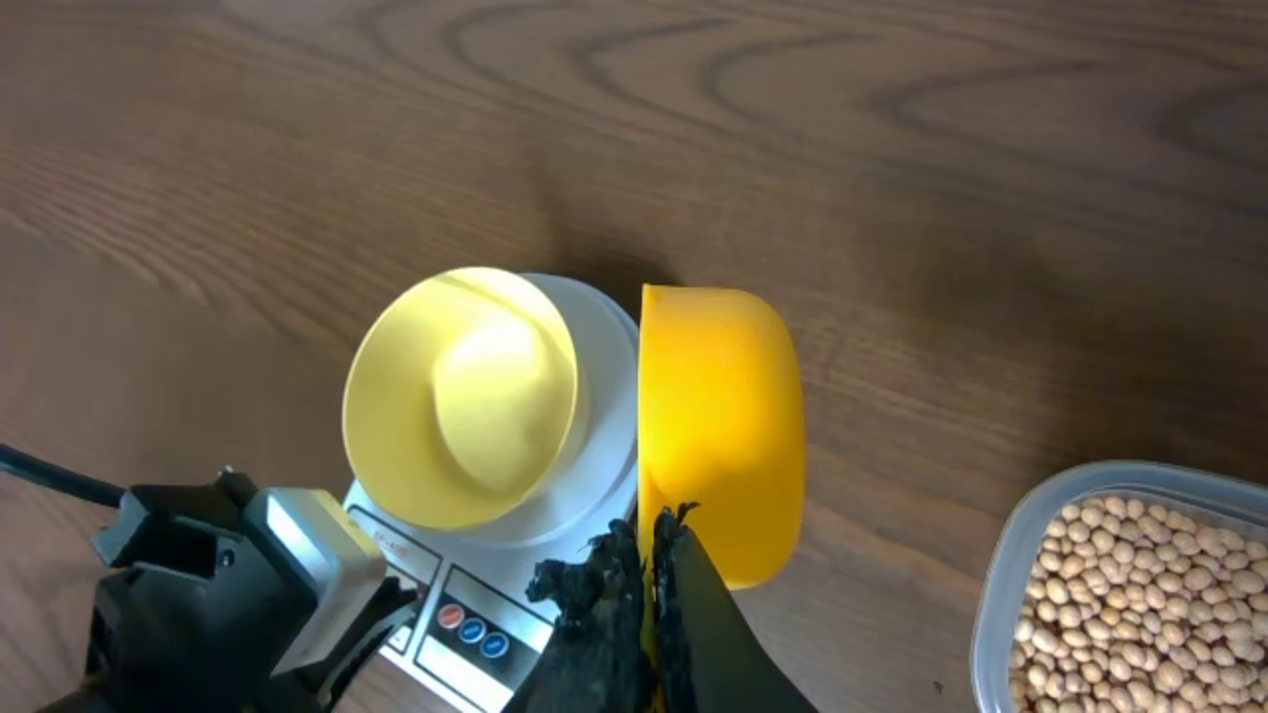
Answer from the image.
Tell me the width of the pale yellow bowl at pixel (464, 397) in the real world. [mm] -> To fit around the pale yellow bowl at pixel (464, 397), the fingers should spread 118 millimeters.
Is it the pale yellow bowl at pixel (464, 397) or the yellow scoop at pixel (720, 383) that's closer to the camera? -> Measured from the camera, the closer of the pale yellow bowl at pixel (464, 397) and the yellow scoop at pixel (720, 383) is the yellow scoop.
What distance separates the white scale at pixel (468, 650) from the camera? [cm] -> In camera coordinates, the white scale at pixel (468, 650) has a depth of 32.1 centimeters.
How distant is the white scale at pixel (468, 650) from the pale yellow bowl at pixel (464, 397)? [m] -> The direct distance between the pale yellow bowl at pixel (464, 397) and the white scale at pixel (468, 650) works out to 0.127 meters.
